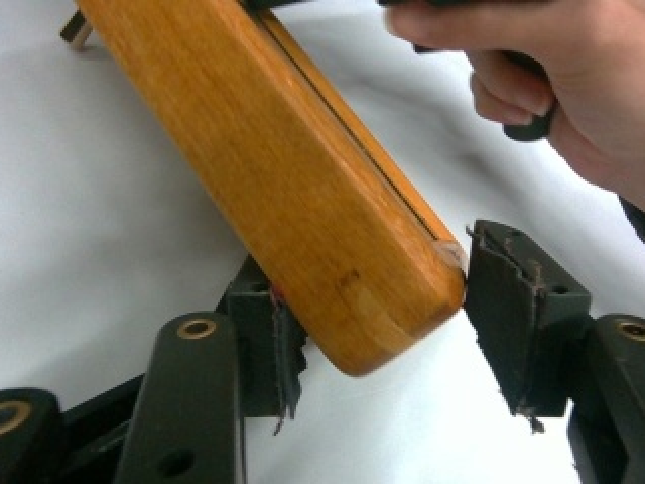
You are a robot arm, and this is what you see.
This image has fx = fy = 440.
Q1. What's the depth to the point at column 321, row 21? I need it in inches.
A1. 9.6 inches, roughly.

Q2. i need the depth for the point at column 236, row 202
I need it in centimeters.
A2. Close to 9.0 centimeters.

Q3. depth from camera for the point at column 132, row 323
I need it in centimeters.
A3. Roughly 12.9 centimeters.

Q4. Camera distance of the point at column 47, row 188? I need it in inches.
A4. I'd say 5.5 inches.

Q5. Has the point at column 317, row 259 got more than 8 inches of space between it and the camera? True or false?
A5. False

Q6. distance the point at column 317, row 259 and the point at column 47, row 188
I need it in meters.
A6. Estimated: 0.101 meters.

